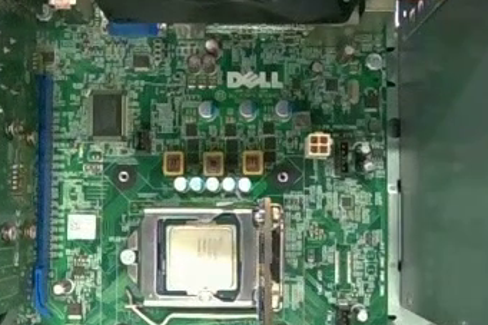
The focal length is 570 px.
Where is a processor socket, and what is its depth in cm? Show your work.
Location: (196, 255)
Edge pixels: (192, 208), (192, 308)
Apparent span = 308 - 208 = 100 px
Actual span ≈ 4.6 cm
Distance = focal length × actual span / apparent span = 570 × 4.6 / 100 = 26.2 cm
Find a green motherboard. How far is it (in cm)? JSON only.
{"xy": [126, 145], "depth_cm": 27.0}
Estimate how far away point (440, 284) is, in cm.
22.7
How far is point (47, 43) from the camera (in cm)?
27.1
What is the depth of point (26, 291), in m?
0.24
